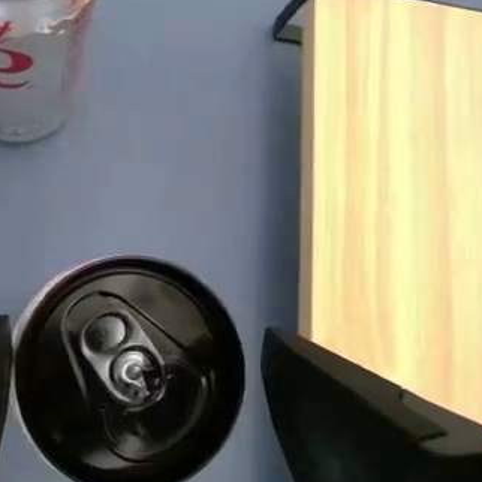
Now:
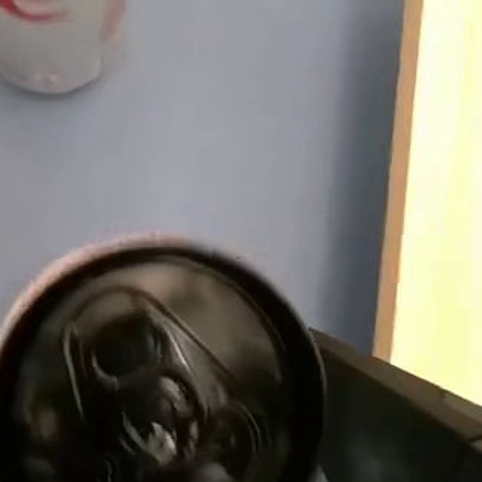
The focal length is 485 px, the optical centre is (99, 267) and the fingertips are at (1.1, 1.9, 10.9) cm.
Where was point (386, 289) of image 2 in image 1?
[304, 306]
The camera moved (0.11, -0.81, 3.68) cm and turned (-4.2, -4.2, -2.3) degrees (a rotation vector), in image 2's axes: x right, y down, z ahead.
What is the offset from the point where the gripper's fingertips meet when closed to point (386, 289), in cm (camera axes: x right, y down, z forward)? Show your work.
Same point in image 1: (304, 306)
Lens distortion: small
With the camera's turn undone = (304, 306) rotated by (4.2, 4.2, 2.3) degrees = (345, 280)
Parallax in x = 345 - 386 = -41 px
Pixels from centre = 345 - 99 = 246 px
Depth = (focal length * move right - pixels from centre * move ahead) / parallax = (485 * 0.11 - 246 * 3.68) / (-41) = (53.35 - 905.28) / (-41) = -851.93 / (-41) = 20.8 cm
Right of the camera = (x - centre x) * depth / focal length = (386 - 99) * 20.8 / 485 = 12.3 cm
Down from the camera = (y - centre y) * depth / focal length = (289 - 267) * 20.8 / 485 = 0.9 cm
Offset = (right, down, depth) - fingertips = (12.3, 0.9, 20.8) - (1.1, 1.9, 10.9) = (11.2, -1.0, 9.9) cm
Is that point where the fingertips would close? no
